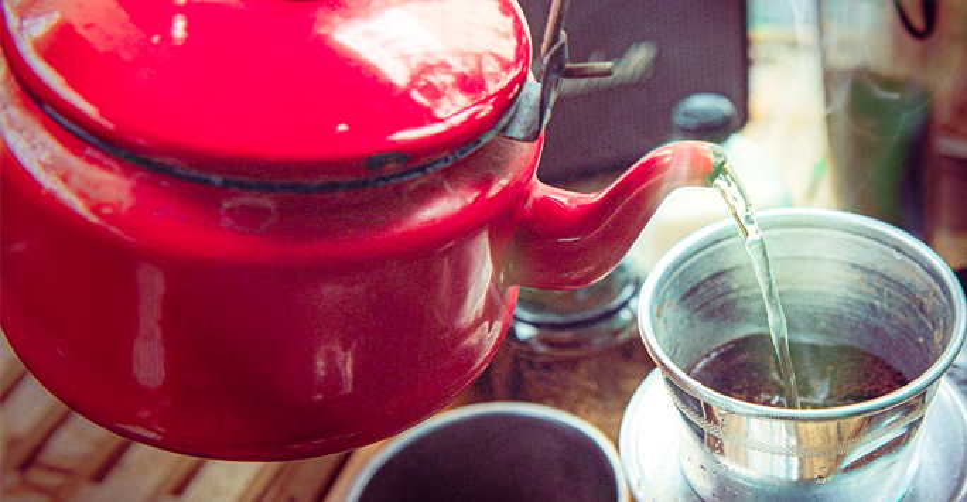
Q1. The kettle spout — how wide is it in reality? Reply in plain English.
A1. The kettle spout is roughly 2.5 centimetres across.

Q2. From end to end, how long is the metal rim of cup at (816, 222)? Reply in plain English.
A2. Physically, the metal rim of cup at (816, 222) is about 8.1 centimetres in length.

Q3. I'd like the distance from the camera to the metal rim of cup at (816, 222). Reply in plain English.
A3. The distance between the lens and the metal rim of cup at (816, 222) is 35.9 centimetres.

